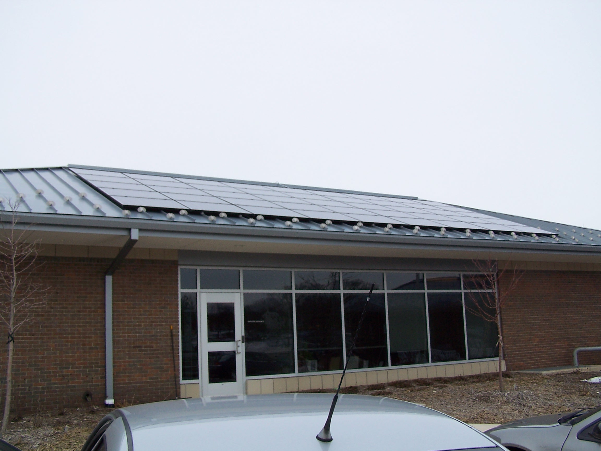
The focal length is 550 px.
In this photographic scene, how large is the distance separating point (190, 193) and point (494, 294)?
855 cm

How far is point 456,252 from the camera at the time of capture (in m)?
13.6

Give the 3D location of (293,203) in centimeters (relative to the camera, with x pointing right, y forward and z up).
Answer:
(-19, 1386, 54)

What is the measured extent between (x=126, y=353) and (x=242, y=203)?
158 inches

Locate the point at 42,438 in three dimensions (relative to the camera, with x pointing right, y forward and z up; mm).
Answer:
(-3905, 8367, -3220)

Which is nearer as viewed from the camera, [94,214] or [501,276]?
[94,214]

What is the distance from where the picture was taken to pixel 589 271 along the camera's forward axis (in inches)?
691

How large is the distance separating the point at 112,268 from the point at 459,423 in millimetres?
9204

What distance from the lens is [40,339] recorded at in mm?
10375

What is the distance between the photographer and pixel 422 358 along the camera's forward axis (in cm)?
1428

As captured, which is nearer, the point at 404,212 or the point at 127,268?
the point at 127,268

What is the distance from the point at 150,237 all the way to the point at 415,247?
19.6ft

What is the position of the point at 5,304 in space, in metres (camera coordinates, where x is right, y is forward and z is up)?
(-5.35, 9.99, -1.44)

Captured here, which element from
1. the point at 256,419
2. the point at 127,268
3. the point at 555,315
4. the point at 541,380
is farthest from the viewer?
the point at 555,315

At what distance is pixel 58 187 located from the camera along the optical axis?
11594 mm

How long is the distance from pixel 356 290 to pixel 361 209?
2272mm

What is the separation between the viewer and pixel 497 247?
45.4 ft

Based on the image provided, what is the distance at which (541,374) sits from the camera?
583 inches

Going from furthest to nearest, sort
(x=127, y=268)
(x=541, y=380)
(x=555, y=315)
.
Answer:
1. (x=555, y=315)
2. (x=541, y=380)
3. (x=127, y=268)

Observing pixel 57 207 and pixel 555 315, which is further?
pixel 555 315

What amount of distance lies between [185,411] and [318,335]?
10402 millimetres

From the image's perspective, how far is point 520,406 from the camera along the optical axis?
10750 mm

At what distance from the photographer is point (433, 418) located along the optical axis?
2.80 m
